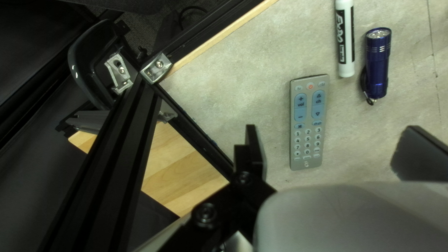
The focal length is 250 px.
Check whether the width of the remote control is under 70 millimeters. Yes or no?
yes

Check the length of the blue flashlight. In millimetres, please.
97 millimeters

